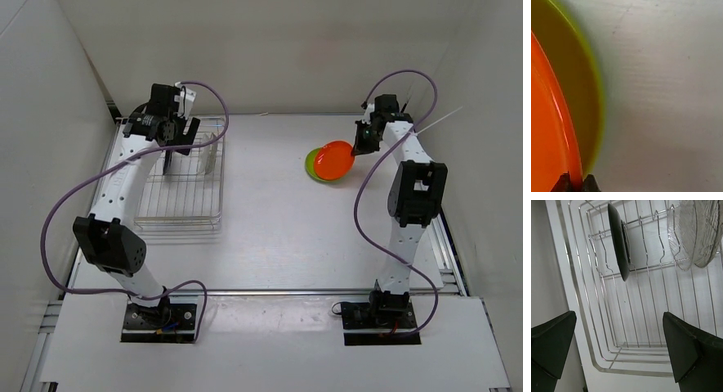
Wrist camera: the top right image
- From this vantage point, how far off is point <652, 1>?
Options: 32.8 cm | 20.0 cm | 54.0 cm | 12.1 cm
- 20.0 cm
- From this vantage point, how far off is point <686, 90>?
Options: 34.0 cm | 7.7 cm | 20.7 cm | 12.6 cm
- 20.7 cm
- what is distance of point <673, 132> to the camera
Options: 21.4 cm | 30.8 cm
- 21.4 cm
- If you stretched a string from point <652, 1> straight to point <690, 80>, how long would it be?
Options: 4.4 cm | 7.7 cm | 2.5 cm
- 4.4 cm
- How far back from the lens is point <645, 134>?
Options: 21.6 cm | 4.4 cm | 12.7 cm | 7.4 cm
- 21.6 cm
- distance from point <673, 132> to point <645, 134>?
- 1.5 cm.
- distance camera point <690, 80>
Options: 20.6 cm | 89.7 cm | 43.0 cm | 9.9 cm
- 20.6 cm
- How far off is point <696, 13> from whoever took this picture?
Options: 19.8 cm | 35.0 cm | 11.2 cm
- 19.8 cm
